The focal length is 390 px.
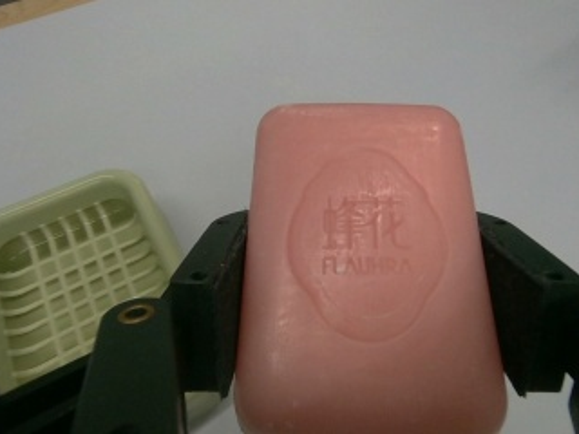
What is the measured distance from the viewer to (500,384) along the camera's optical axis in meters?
0.069

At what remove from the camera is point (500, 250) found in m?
0.075

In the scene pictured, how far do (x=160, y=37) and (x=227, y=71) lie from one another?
0.069 m

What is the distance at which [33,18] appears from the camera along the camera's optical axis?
1.082ft

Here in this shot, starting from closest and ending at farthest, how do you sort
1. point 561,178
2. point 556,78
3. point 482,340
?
1. point 482,340
2. point 561,178
3. point 556,78

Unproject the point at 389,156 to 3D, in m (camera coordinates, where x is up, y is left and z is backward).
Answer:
(0.013, -0.021, -0.081)

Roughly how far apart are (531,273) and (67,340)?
0.182 metres

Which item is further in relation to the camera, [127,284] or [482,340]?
[127,284]

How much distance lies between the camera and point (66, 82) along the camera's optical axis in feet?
0.942

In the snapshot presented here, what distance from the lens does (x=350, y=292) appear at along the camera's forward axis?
0.072 m

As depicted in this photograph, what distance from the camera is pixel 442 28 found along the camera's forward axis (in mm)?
315

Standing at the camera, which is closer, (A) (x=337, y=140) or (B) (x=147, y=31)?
(A) (x=337, y=140)

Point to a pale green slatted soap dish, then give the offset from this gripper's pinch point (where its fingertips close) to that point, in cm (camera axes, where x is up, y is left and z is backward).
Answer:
(47, 272), offset (-1.9, 13.2, -8.1)

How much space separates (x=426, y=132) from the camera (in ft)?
0.273

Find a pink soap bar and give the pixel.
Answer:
(370, 272)

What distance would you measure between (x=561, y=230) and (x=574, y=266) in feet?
0.075

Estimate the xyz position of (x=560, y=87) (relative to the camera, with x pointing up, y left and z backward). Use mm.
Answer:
(96, -201, -276)

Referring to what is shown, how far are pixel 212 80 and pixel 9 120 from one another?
134 millimetres

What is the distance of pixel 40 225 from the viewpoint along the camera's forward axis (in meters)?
0.199
